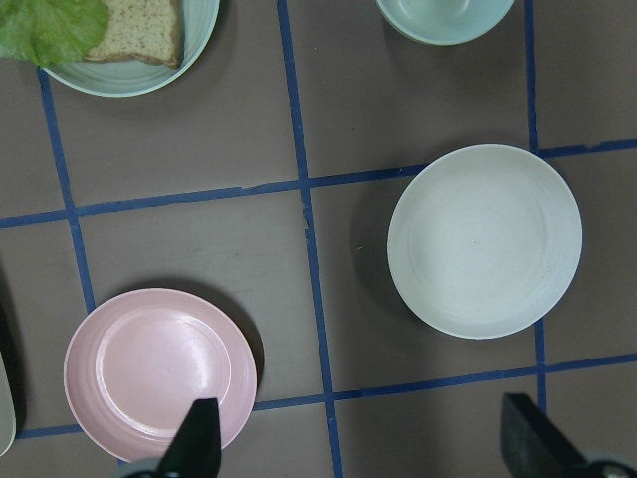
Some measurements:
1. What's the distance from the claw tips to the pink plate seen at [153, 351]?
0.400 m
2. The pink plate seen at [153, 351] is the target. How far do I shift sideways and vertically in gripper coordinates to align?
left 0.198 m, then down 0.101 m
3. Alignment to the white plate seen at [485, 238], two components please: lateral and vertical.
right 0.160 m, then up 0.022 m
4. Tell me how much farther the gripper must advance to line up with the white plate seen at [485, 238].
0.338 m
